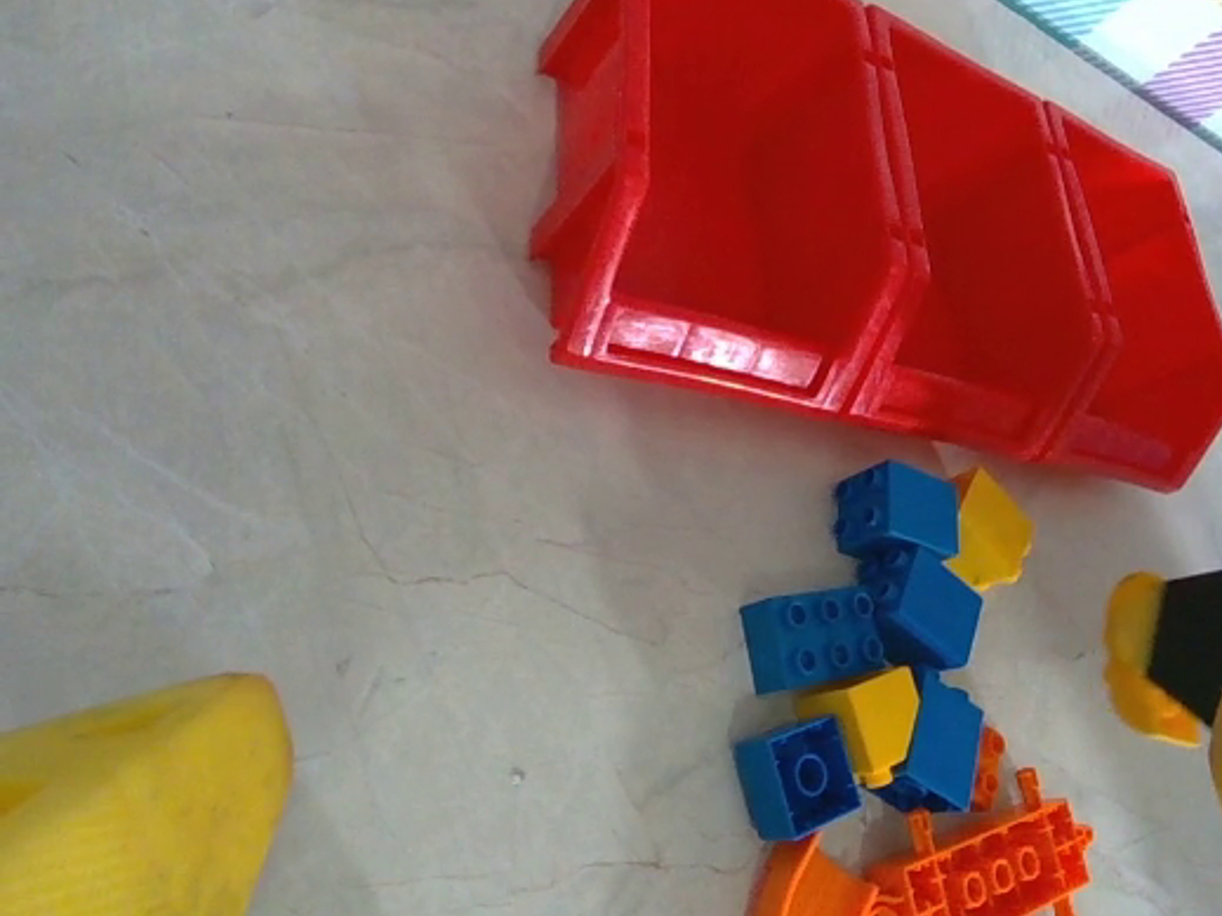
estimated width of the blue block at pixel (797,780): 1.5 inches.
the blue brick at pixel (808,639) width across: 1.3 inches.
3D distance between the blue block at pixel (797,780) and the blue cube at pixel (933,780): 2.2 inches.
